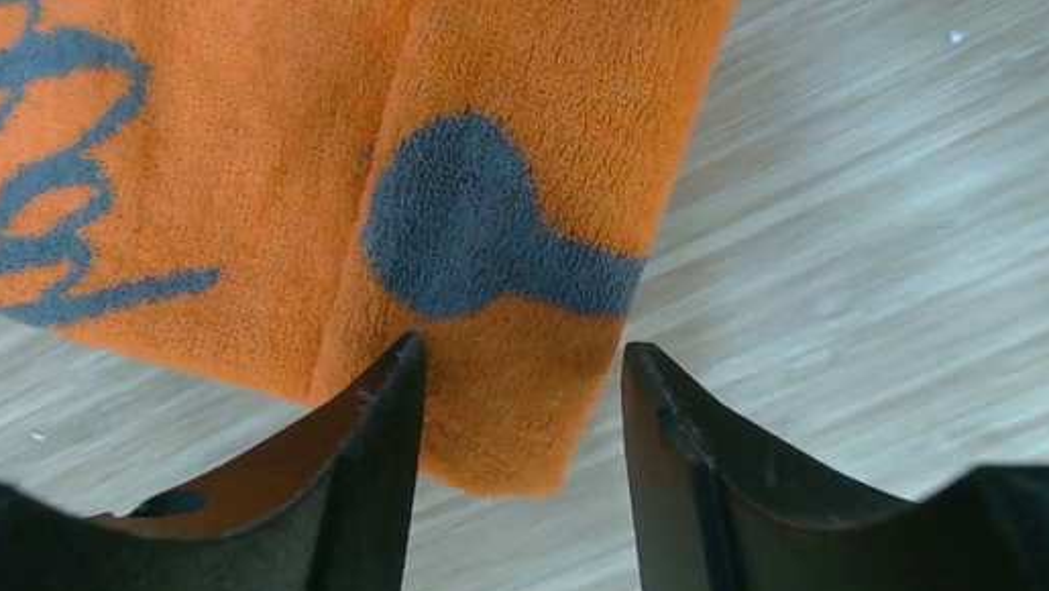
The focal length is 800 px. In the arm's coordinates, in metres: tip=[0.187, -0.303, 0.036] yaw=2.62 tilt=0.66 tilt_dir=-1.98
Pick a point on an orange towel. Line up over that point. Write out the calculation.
Orange towel: pixel (253, 106)
Spot straight below the gripper: (532, 350)
Error right in the image ≈ -0.055 m
Error up in the image ≈ 0.046 m
Image right, in the arm's axes = (cos(yaw), sin(yaw)) = (cos(2.62), sin(2.62)) = (-0.867, 0.498)
Image up, in the arm's axes = (-sin(yaw), cos(yaw)) = (-0.498, -0.867)
Move = error right × image right + error up × image up = -0.055 × (-0.867, 0.498) + 0.046 × (-0.498, -0.867) = (0.025, -0.067) m
New position = tip + move = (0.187, -0.303) + (0.025, -0.067) = (0.212, -0.370) m
Distance to move = √(0.025² + (-0.067)²) = 0.072 m
Lined up already (within 0.02 m)? 0.072 ≥ 0.02, so no
